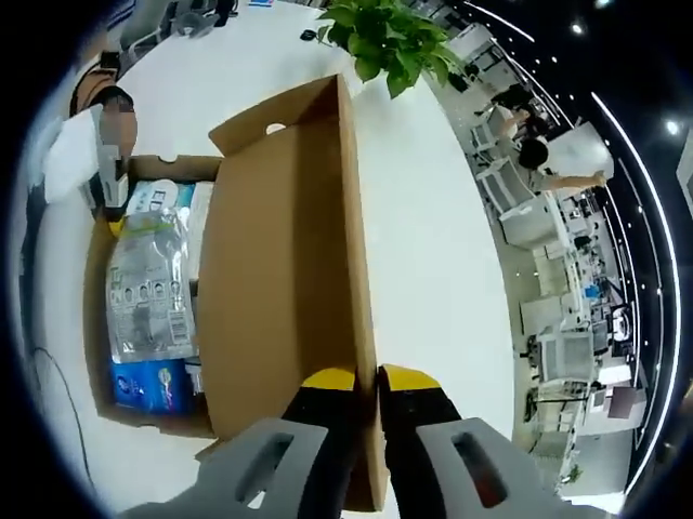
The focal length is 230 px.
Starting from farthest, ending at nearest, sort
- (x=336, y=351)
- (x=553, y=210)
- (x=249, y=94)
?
(x=553, y=210) → (x=249, y=94) → (x=336, y=351)

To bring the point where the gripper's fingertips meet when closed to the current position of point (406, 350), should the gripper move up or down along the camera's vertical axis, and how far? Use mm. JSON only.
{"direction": "down", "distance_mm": 91}

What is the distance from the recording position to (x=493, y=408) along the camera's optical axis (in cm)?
44.2

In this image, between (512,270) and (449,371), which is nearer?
(449,371)

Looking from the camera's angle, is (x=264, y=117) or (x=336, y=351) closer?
(x=336, y=351)

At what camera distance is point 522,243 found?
7.336 ft

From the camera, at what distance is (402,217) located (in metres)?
0.437

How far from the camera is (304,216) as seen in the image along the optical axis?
15.3 cm

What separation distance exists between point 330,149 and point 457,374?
1.496ft

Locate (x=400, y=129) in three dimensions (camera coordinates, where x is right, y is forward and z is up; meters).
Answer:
(0.110, 0.544, 0.367)

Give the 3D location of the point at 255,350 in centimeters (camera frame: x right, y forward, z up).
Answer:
(-7.1, 13.5, -6.0)

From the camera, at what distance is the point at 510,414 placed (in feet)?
1.592

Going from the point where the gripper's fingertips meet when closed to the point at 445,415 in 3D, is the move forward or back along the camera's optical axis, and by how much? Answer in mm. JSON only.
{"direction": "back", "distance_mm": 64}

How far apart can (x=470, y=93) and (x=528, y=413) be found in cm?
596.6

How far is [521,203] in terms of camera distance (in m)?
1.503

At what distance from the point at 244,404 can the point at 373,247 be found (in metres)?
0.303

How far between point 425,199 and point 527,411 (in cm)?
336.5

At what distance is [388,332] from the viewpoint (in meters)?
0.347

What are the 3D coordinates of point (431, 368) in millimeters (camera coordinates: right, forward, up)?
(130, 371, -192)

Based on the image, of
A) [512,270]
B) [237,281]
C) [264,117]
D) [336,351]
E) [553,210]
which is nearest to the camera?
[336,351]

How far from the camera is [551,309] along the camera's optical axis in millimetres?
1650

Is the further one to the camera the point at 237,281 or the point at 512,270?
the point at 512,270

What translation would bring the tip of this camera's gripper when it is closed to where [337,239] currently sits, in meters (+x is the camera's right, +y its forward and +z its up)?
(-0.026, 0.015, 0.070)

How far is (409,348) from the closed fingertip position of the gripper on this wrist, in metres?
0.258

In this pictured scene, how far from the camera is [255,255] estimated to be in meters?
0.153

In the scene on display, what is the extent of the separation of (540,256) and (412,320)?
151.55 inches

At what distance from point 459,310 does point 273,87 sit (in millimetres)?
650
